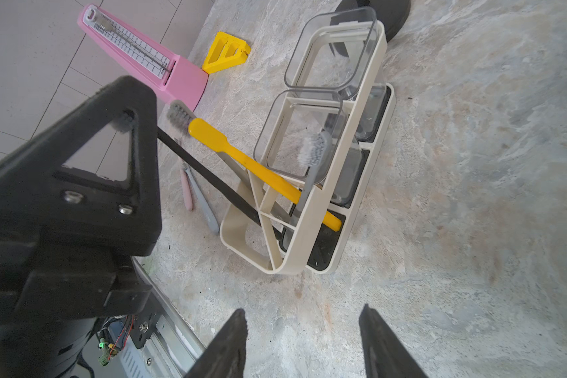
wrist image vertical delta from the gripper's centerline to the long yellow plastic toothbrush	5.3 cm up.
the long yellow plastic toothbrush lateral displacement from the gripper axis	6.4 cm left.
jaw tips to the long yellow plastic toothbrush forward along the approach axis	8.4 cm.
